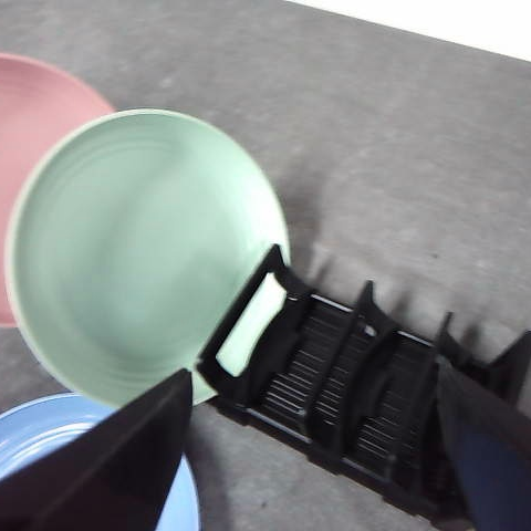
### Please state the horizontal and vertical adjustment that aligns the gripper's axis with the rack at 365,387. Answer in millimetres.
right: 37 mm, down: 142 mm

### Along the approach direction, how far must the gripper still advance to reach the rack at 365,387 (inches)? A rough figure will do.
around 8 in

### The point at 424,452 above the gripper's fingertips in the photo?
no

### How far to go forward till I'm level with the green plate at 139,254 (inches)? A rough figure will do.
around 9 in

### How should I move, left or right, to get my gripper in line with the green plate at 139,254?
left

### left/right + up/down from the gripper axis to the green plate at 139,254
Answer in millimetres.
left: 121 mm, down: 48 mm

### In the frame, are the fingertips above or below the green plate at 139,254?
below

